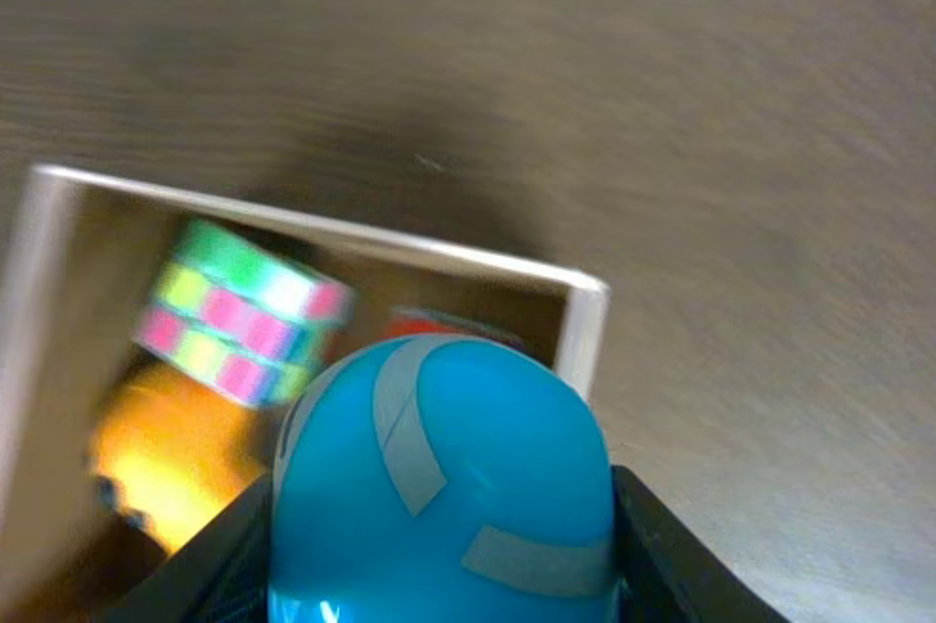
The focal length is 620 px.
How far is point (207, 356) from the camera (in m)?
0.24
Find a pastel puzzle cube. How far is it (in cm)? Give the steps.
Position in the image: (247, 311)
Opposite edges: (159, 278), (320, 359)
Span in the image = √((320 − 159)² + (359 − 278)²) = 180 px
True span ≈ 7.3 cm
Distance from the camera = focal length × true span ÷ span in the image = 620 × 7.3 ÷ 180 = 25.1 cm
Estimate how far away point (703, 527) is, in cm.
25.3
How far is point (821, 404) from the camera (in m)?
0.25
